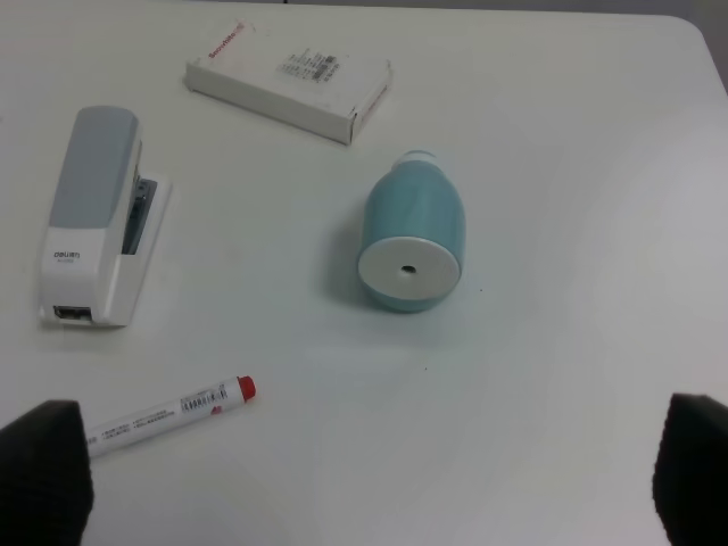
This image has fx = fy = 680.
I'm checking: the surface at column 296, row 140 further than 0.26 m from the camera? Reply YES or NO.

YES

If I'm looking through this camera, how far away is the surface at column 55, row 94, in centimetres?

About 57.5 cm

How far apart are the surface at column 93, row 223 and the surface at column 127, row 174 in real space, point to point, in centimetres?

About 4.4 cm

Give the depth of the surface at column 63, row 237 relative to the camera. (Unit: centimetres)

About 39.6 cm

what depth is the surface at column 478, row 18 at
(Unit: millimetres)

About 650 mm

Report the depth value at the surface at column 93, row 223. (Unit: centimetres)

About 40.1 cm

